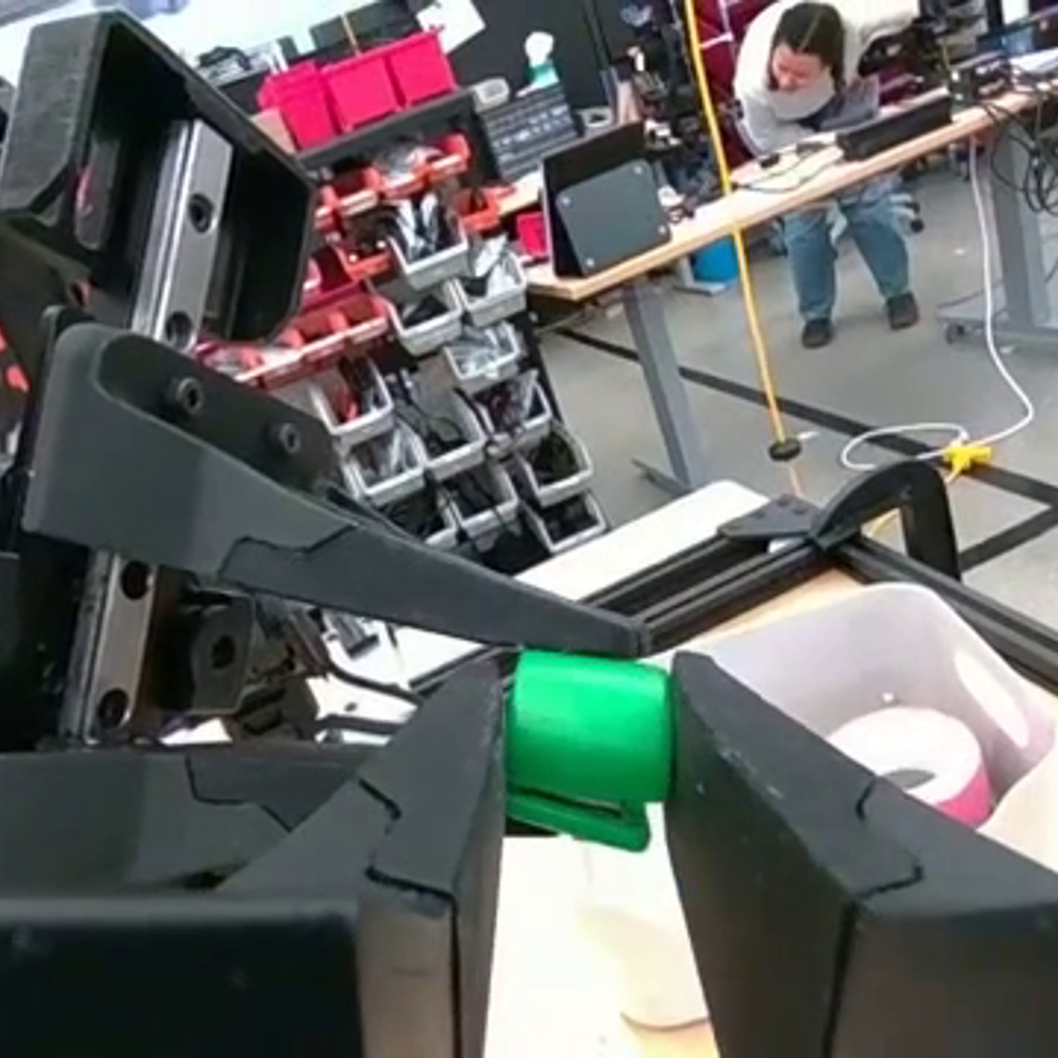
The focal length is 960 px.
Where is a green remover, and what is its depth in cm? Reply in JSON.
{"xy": [586, 709], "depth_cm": 10.1}
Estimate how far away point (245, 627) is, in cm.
16.6
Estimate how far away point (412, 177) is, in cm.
203.5
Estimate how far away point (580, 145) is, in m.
2.051
